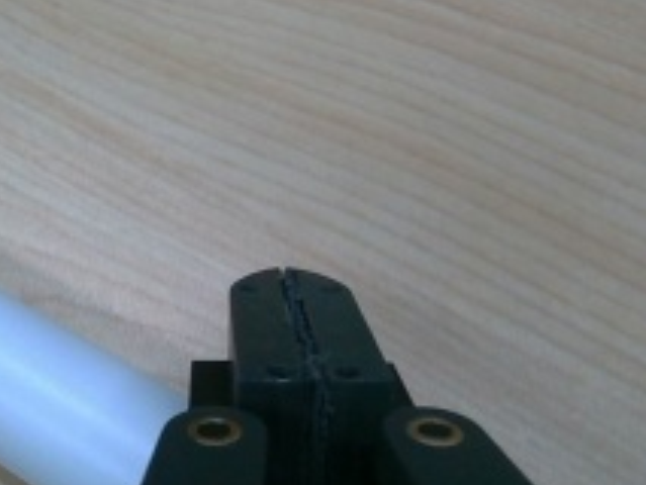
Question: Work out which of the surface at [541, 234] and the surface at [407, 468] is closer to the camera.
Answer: surface at [407, 468]

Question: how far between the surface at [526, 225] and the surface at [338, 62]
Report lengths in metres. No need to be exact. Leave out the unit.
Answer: 0.06

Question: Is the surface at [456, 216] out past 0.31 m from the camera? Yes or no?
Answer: no

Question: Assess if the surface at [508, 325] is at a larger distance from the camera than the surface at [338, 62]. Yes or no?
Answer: no

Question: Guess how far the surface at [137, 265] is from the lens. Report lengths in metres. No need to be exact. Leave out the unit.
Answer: 0.13

